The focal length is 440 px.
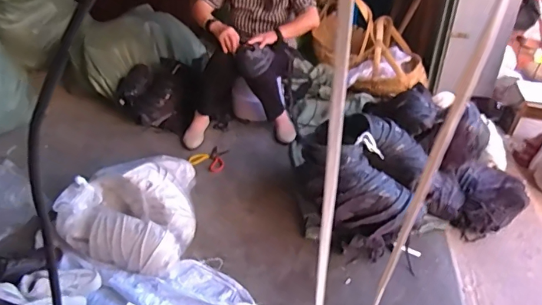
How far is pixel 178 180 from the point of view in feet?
4.888

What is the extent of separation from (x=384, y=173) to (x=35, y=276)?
41.17 inches

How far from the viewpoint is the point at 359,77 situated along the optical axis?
2.208m

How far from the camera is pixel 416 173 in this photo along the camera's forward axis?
135.0 cm

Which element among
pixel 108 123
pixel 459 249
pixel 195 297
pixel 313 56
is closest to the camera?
pixel 195 297

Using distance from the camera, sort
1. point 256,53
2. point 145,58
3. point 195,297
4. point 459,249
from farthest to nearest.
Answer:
1. point 145,58
2. point 256,53
3. point 459,249
4. point 195,297

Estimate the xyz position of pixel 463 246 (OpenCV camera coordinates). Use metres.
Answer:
(0.657, 0.321, 1.506)

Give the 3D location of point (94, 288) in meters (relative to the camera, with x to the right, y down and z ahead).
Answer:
(-0.495, 0.383, 1.236)

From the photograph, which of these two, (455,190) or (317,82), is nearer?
(455,190)

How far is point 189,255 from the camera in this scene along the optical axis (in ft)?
4.535

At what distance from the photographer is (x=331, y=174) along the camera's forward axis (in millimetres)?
308

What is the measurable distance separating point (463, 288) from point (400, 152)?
0.459 metres

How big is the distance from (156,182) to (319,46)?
1482mm

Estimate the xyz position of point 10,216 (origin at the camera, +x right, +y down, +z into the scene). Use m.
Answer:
(-0.834, 0.205, 1.413)

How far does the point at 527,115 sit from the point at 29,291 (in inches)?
83.96

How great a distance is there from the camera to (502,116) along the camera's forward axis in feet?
7.067

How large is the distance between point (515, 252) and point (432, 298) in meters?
0.414

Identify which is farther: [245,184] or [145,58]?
[145,58]

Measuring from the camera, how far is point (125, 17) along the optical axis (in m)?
2.315

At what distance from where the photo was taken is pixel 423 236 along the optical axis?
148.8 cm

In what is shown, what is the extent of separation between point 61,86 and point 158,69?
0.524m

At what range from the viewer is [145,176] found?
1384 mm

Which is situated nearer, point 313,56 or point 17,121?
point 17,121
